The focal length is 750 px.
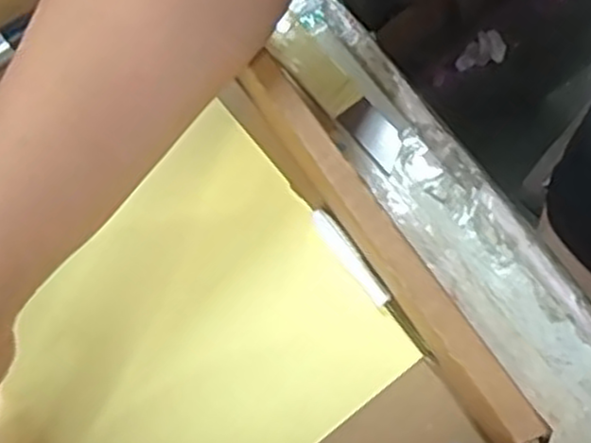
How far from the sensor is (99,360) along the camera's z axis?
33.4cm

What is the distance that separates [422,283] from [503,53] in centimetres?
99.3

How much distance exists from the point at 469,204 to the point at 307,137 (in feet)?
0.268

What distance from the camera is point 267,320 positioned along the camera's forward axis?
323 millimetres

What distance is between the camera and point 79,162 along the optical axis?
0.904 ft

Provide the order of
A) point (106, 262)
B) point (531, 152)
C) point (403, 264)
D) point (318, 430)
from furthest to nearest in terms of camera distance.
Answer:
point (531, 152), point (106, 262), point (318, 430), point (403, 264)

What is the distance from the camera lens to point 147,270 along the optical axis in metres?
0.344

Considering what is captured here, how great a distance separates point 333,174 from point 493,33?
3.214 ft

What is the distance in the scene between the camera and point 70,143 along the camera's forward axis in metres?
0.273

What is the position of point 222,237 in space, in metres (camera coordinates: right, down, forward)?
(-0.032, 0.007, 0.343)

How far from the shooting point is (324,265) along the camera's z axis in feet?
1.066

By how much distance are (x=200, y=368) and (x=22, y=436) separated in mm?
80

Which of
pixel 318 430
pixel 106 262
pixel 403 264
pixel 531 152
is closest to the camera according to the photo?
pixel 403 264

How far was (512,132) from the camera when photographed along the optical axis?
1.135 metres

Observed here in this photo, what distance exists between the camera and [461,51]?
1.164 metres

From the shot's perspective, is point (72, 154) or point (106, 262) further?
point (106, 262)

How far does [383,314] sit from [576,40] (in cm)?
96.9

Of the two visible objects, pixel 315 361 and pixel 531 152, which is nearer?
pixel 315 361

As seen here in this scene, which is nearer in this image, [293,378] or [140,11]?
[140,11]

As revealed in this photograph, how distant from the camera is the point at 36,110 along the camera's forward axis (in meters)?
0.273

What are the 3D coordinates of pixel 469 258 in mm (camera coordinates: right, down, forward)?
(74, 16, 312)

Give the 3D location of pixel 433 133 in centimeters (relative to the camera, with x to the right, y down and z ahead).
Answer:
(6.4, -4.0, 33.9)

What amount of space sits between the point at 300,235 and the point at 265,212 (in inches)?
0.81
